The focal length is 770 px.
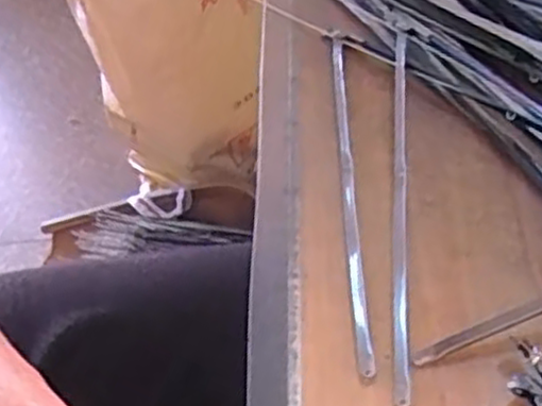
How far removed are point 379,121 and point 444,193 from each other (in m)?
0.050

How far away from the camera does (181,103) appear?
97.6cm

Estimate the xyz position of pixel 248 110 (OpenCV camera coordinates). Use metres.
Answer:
(-0.030, -0.124, 1.046)

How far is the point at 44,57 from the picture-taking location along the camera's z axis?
1.553 meters

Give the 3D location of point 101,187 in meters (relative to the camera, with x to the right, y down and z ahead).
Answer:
(-0.264, -0.024, 1.249)

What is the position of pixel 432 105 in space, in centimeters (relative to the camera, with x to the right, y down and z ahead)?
(6.9, -4.2, 32.7)

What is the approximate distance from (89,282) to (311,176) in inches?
4.40

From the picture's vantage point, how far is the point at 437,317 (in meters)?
0.252

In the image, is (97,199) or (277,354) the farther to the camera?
(97,199)

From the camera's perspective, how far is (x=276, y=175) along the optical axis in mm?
313

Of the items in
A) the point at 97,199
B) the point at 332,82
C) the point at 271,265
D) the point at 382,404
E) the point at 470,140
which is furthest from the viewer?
the point at 97,199

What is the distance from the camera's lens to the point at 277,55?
37.0 centimetres

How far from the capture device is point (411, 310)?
25.6 cm

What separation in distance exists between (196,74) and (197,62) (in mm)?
16

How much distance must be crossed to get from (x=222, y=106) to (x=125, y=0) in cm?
18.8

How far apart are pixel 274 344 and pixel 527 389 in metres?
0.083

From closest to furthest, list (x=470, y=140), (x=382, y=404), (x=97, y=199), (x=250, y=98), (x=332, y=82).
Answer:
(x=382, y=404)
(x=470, y=140)
(x=332, y=82)
(x=250, y=98)
(x=97, y=199)

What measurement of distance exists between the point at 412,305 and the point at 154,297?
129mm

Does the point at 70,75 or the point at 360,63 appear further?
the point at 70,75

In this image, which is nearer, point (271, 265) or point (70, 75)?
point (271, 265)

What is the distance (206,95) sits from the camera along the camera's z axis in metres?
0.989

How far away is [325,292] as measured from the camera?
0.268 metres

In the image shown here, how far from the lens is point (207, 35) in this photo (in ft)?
3.155
